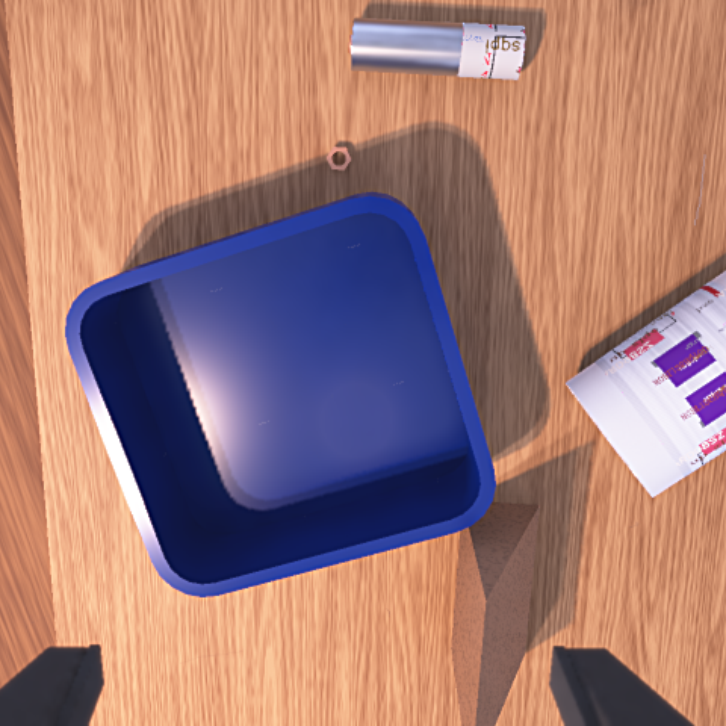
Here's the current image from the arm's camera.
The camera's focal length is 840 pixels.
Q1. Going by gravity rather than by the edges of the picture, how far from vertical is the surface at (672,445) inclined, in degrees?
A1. about 81°

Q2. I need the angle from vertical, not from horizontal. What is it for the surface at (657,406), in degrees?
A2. about 67°

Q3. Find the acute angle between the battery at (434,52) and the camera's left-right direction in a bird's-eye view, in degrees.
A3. about 4°

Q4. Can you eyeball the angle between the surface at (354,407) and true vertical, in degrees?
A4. about 90°

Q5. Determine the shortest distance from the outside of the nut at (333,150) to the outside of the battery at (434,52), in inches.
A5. about 1.3 inches

